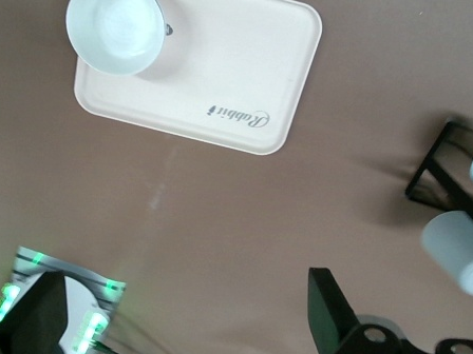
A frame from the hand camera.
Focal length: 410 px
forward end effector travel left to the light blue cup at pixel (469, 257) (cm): 29.6
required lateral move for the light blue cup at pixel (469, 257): right
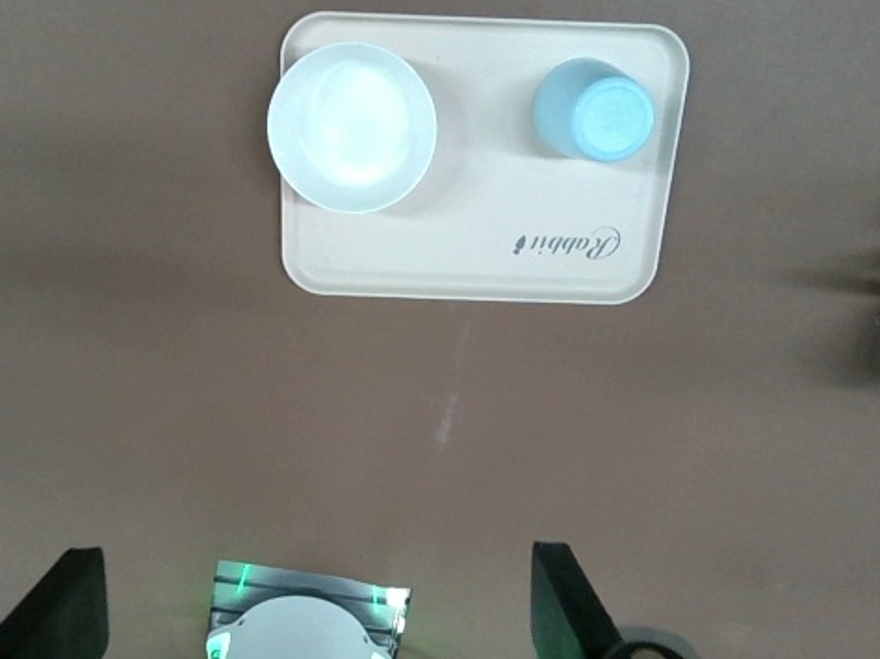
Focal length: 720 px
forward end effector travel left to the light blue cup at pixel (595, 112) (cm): 32.2
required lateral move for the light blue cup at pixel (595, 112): right
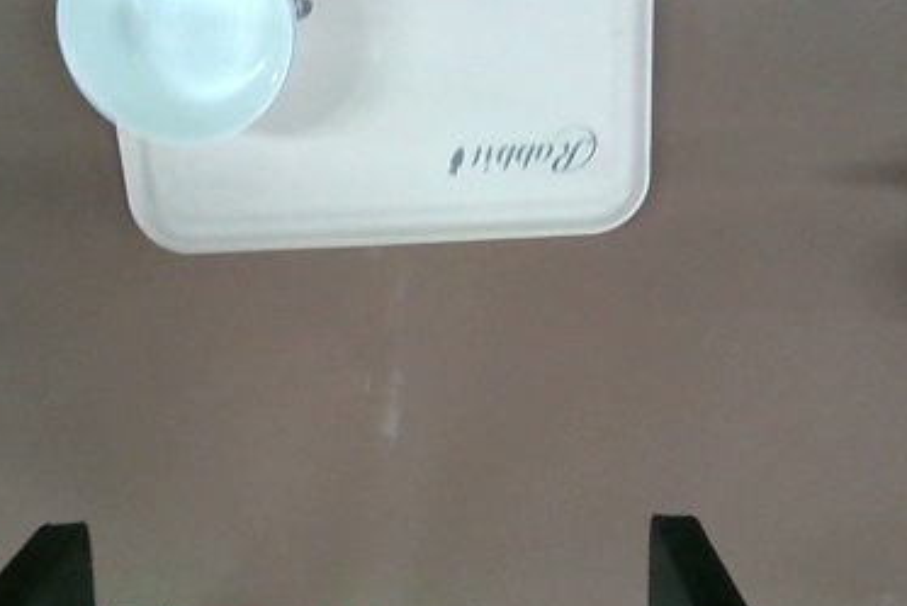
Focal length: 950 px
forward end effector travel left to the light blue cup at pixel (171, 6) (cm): 36.1
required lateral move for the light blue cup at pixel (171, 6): left
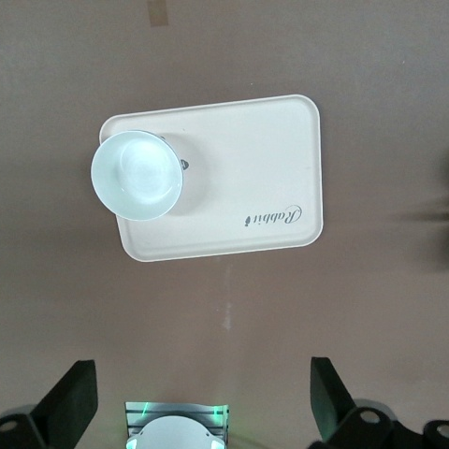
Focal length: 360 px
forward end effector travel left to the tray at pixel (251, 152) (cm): 36.8
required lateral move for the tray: right
